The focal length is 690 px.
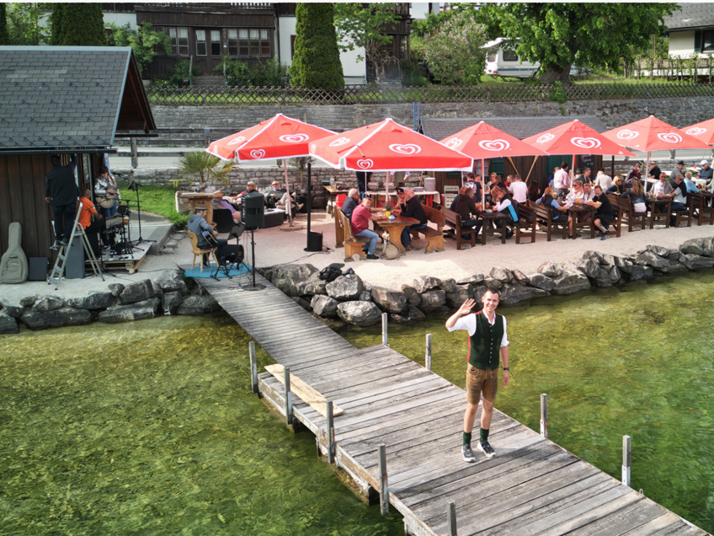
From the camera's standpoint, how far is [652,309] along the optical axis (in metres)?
12.4

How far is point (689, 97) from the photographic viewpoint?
108 ft

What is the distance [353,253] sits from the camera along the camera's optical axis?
13843mm

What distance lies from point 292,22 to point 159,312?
27246 millimetres

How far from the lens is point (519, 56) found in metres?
32.2

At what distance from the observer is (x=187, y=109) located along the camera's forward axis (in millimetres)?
26711

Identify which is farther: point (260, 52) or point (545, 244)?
point (260, 52)

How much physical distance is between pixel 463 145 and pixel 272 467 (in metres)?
9.58

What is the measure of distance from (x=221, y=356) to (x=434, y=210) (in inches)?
252

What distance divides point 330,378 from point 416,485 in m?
2.74

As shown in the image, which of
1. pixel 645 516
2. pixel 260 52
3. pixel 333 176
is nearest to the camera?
pixel 645 516

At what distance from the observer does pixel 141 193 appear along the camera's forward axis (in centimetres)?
2012

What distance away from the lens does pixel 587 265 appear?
13782 mm

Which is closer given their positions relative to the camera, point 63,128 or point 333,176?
point 63,128

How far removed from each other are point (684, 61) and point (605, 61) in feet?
33.4

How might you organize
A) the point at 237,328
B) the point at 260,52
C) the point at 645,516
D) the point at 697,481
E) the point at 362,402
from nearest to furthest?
1. the point at 645,516
2. the point at 697,481
3. the point at 362,402
4. the point at 237,328
5. the point at 260,52

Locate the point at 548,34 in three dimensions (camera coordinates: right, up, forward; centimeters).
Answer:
(843, 1028, 3023)

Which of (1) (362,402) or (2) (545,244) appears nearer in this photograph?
(1) (362,402)

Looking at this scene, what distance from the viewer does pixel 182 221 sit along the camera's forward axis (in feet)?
55.1

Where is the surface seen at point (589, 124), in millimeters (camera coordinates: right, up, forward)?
(7440, 4588, 21922)

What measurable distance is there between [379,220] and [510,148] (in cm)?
355

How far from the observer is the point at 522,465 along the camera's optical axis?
6.59 meters

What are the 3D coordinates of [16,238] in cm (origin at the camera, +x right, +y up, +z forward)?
(-615, 54, 1266)
